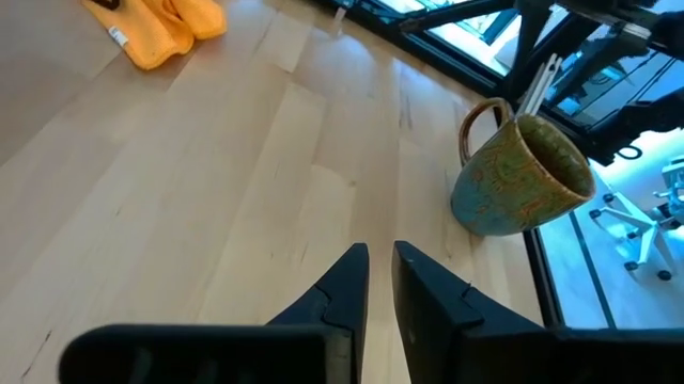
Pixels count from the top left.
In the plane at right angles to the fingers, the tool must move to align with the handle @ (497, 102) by 0.151 m right and 0.023 m up.
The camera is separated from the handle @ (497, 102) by 0.366 m.
